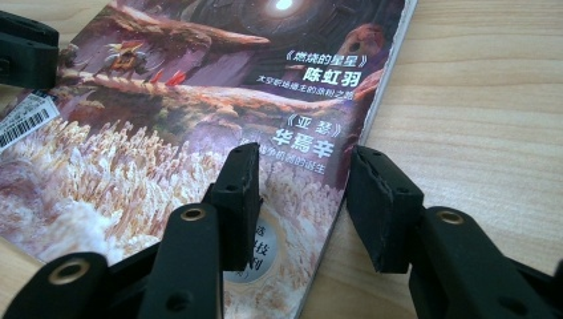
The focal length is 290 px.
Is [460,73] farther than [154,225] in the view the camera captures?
Yes

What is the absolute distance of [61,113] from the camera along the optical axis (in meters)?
0.153

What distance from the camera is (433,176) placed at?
0.368 ft

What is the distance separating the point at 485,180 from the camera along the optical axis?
4.26 inches

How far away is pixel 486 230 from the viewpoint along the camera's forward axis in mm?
101

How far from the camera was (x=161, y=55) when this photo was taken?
15.9 cm

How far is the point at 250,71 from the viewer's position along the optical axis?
0.432 ft

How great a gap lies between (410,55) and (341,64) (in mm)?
46

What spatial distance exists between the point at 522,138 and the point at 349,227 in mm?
80

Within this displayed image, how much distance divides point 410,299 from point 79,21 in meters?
0.250

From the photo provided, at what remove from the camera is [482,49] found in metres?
0.132

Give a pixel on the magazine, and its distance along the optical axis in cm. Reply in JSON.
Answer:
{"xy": [166, 100], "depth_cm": 13.7}

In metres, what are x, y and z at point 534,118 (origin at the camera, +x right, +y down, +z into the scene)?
(0.102, -0.017, 0.115)

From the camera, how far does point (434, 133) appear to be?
0.391 feet

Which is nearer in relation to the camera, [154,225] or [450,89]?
[154,225]

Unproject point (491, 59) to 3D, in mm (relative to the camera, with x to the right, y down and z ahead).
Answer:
(96, -46, 129)

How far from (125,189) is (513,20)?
0.191 meters
